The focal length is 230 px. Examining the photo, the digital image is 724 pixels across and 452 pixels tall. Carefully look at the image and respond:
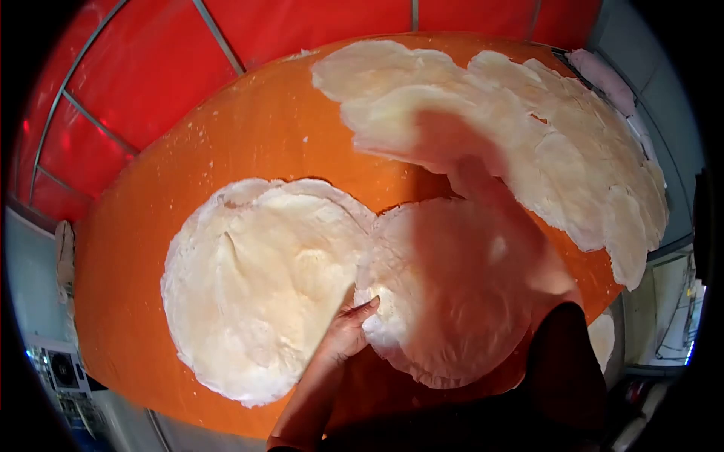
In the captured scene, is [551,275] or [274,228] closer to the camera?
[551,275]

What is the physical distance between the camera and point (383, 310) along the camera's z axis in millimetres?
343

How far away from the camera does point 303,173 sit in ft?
1.736

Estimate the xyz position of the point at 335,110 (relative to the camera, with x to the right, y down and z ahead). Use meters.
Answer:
(-0.065, -0.332, 0.592)

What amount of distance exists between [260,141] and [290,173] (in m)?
0.161

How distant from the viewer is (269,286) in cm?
41.4

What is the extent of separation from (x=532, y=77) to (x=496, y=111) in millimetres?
453

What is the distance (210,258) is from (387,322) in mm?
398

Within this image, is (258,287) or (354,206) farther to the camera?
(354,206)

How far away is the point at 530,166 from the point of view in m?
0.479

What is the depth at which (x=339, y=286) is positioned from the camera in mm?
419

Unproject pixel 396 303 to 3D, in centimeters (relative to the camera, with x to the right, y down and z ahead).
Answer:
(5.9, 11.8, 34.4)

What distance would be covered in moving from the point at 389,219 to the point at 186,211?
61.2 centimetres

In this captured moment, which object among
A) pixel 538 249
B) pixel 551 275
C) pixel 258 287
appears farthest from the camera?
pixel 258 287

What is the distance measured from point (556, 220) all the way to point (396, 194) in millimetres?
434

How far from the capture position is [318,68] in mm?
644

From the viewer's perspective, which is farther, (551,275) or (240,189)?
(240,189)

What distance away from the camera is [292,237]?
44.9 cm

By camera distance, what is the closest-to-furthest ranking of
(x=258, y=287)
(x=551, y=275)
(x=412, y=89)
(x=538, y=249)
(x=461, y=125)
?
(x=551, y=275) → (x=538, y=249) → (x=258, y=287) → (x=461, y=125) → (x=412, y=89)

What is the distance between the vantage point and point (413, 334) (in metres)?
0.325

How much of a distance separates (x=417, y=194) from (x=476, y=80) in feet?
1.683

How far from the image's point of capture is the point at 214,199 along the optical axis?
49.3 centimetres

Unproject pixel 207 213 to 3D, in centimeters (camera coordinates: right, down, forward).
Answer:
(-36.2, -3.4, 47.1)
